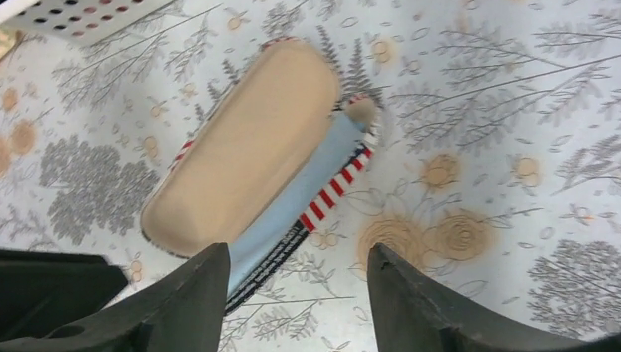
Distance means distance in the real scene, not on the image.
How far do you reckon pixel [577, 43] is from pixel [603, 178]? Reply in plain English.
Close to 2.9 inches.

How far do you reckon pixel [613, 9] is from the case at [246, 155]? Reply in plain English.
Close to 8.5 inches.

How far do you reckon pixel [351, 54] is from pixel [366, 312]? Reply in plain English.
Close to 6.3 inches.

